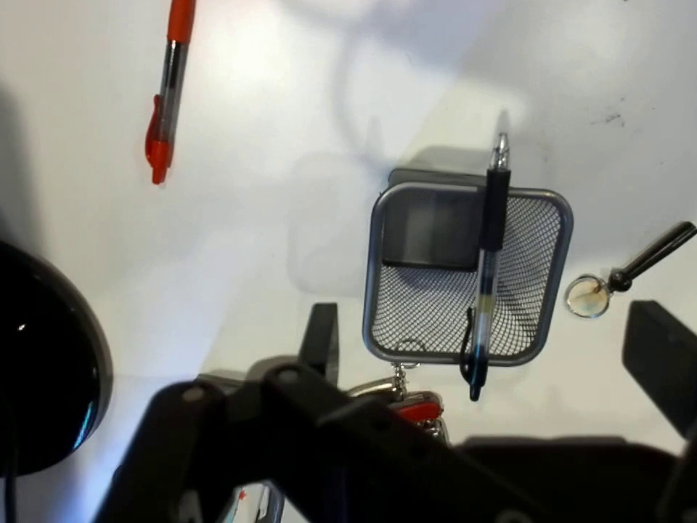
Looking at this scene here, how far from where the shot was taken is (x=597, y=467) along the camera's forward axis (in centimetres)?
8.8

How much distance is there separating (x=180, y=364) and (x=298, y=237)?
137 millimetres

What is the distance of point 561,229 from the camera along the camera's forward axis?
0.821ft

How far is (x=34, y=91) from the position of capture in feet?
1.11

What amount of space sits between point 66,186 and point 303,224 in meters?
0.15

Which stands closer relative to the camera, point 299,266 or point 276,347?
point 299,266

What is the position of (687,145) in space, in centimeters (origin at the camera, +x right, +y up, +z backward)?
(22.5, 7.7, -34.2)

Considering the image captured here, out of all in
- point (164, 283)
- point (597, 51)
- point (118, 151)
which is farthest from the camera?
point (164, 283)

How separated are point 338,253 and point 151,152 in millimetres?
135

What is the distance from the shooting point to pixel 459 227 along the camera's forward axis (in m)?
0.34

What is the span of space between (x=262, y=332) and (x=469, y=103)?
0.22 metres

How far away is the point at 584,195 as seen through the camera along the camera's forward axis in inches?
13.99

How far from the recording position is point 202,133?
34.5 cm

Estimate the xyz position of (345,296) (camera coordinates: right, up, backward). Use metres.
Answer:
(-0.002, -0.026, -0.386)

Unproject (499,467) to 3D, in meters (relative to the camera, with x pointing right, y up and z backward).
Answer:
(0.025, -0.034, -0.087)

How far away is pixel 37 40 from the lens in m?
0.33

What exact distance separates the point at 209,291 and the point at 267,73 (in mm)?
156

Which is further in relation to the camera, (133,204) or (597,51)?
(133,204)

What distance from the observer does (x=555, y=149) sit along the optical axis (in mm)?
345

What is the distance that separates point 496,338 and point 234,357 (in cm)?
20.8

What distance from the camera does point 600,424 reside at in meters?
0.42

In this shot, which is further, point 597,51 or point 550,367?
point 550,367

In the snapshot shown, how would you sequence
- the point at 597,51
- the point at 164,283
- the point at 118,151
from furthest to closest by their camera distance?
the point at 164,283, the point at 118,151, the point at 597,51
